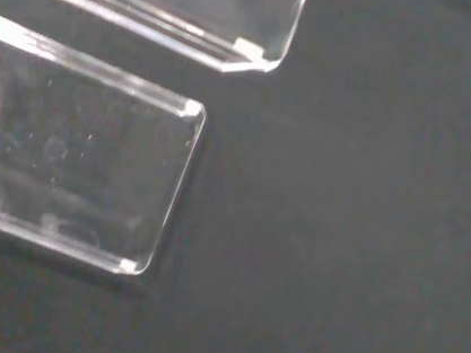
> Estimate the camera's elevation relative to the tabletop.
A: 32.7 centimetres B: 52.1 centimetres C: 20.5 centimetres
A
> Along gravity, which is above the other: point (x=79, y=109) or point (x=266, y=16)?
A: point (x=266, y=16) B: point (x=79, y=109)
A
